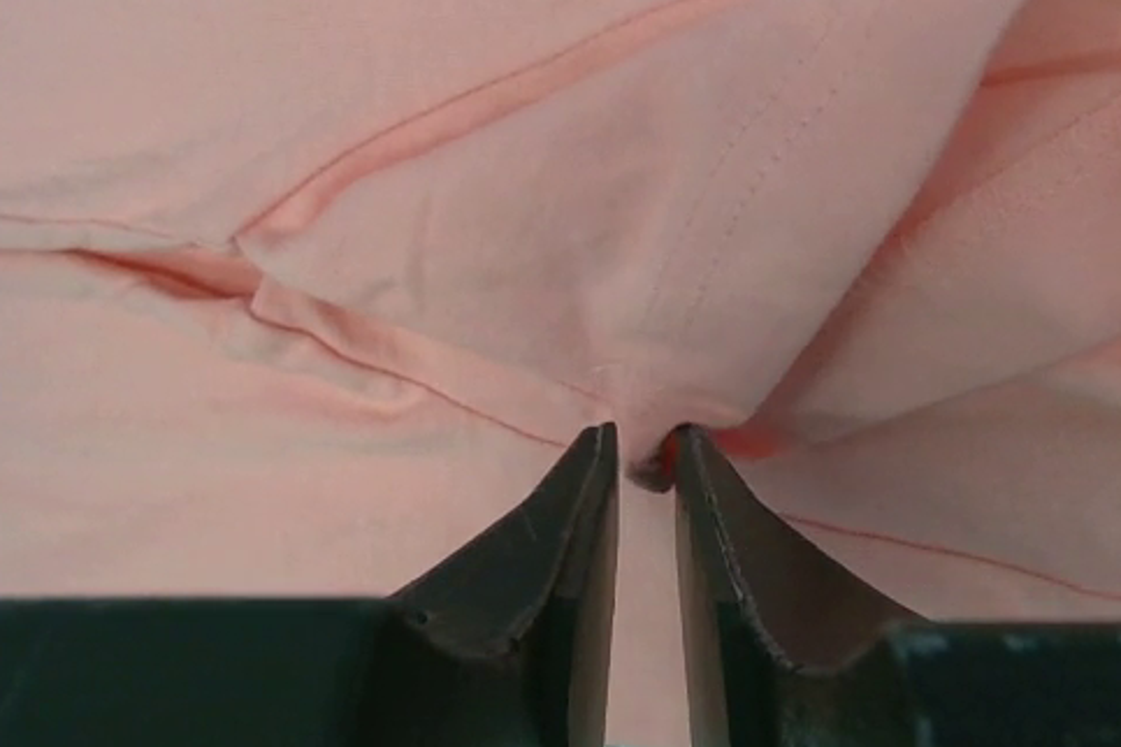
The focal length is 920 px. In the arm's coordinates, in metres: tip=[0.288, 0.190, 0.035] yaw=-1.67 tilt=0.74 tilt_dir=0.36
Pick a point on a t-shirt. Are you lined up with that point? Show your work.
T-shirt: at (474, 3)
Where the gripper would land if it went straight down: (657, 439)
Gap right in the picture: about -0.031 m
Gap up in the picture: about 0.071 m
Picture right, in the arm's axes = (cos(yaw), sin(yaw)) = (cos(-1.67), sin(-1.67)) = (-0.099, -0.995)
Picture up, in the arm's axes = (-sin(yaw), cos(yaw)) = (0.995, -0.099)
Move = gap right * picture right + gap up * picture up = -0.031 * (-0.099, -0.995) + 0.071 * (0.995, -0.099) = (0.074, 0.024) m
Target = tip + move = (0.288, 0.190) + (0.074, 0.024) = (0.362, 0.214) m
Distance to move = sqrt(0.074^2 + 0.024^2) = 0.078 m
Lined up (within 0.02 m)? 0.078 >= 0.02, so no
